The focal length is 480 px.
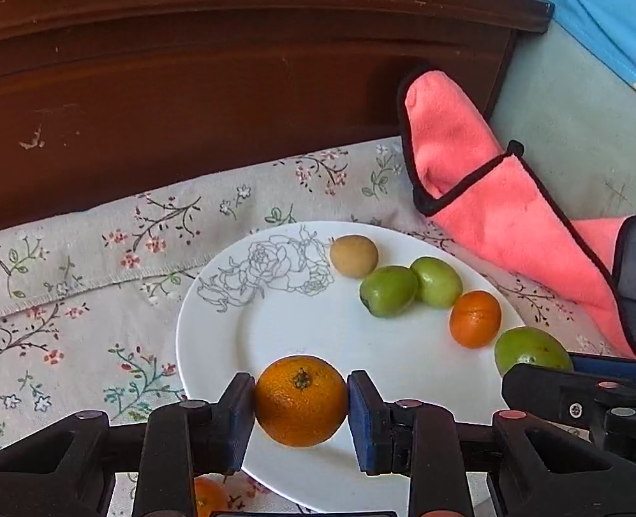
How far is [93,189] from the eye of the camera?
0.886 ft

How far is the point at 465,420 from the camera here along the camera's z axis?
228mm

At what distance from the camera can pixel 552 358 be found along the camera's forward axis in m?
0.17

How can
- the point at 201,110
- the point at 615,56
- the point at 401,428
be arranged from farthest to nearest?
the point at 615,56 > the point at 201,110 > the point at 401,428

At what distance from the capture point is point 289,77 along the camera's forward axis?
0.945 ft

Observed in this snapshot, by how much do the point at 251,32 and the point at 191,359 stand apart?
184 mm

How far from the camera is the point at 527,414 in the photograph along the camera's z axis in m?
0.10

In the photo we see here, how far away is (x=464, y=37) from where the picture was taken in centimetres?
33.1

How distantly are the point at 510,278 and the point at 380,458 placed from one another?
273 mm

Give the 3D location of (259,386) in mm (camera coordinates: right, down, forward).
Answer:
(-17, 39, 140)

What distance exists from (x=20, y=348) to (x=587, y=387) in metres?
0.26

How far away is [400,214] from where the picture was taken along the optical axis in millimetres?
354

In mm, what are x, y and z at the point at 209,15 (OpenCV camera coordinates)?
(-58, -133, 232)

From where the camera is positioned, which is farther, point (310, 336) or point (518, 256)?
point (518, 256)

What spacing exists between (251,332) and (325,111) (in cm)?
16.3

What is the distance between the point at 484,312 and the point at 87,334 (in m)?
0.22

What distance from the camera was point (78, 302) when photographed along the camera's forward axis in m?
0.25

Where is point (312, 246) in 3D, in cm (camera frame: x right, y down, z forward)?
(-0.4, -0.8, 30.5)

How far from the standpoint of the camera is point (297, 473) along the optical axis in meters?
0.18

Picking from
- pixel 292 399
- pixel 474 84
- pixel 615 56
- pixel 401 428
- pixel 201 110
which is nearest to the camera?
pixel 401 428

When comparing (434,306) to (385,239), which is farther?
(385,239)

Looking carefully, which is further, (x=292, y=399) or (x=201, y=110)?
(x=201, y=110)

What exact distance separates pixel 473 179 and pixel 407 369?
167 millimetres
